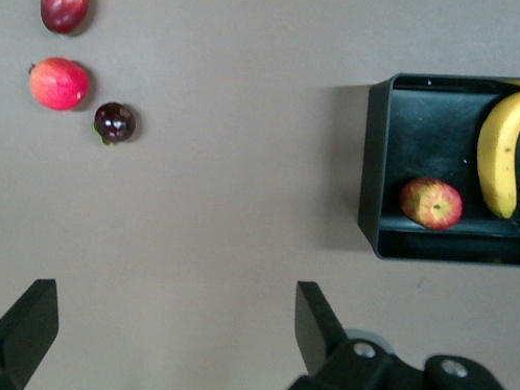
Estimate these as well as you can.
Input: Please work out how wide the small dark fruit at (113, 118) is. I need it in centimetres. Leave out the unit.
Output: 5.8
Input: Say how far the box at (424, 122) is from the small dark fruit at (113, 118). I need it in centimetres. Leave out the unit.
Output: 45.9
